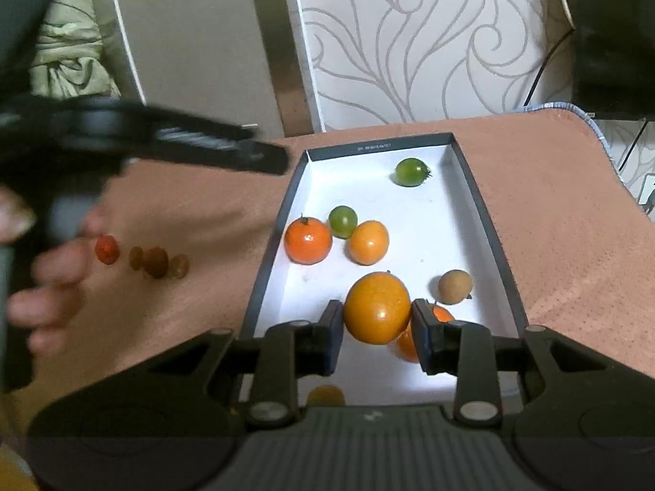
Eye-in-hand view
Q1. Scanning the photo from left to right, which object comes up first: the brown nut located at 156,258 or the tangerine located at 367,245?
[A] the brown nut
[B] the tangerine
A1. A

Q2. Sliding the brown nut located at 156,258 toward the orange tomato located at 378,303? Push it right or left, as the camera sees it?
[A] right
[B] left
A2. A

